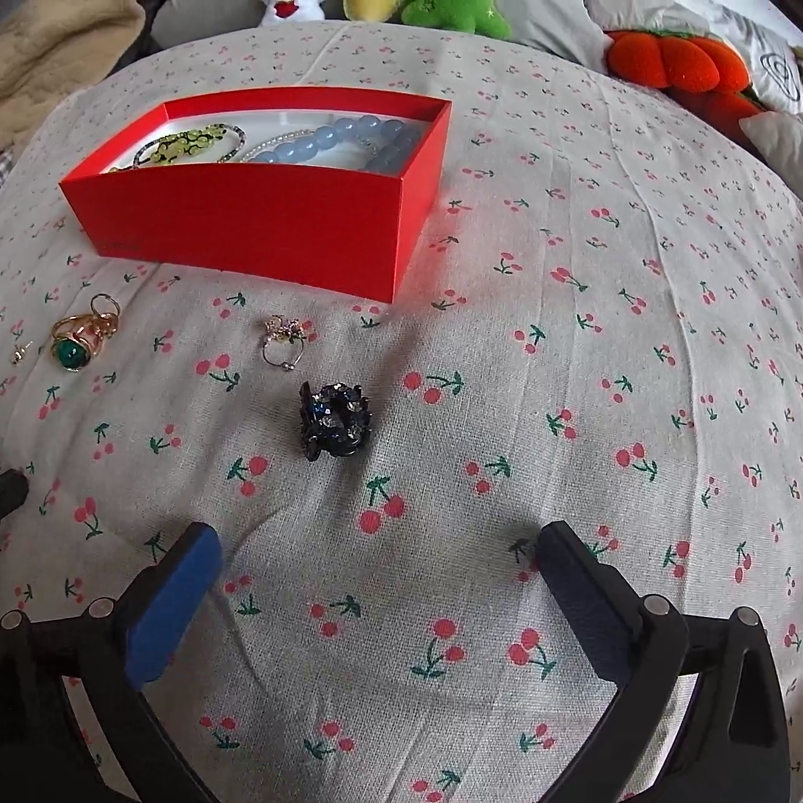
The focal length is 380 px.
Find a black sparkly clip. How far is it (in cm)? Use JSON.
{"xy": [335, 416], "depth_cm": 11.0}
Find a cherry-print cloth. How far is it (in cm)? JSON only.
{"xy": [624, 338], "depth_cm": 13.2}
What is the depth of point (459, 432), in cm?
11.5
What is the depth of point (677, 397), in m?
0.12
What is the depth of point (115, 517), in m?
0.10
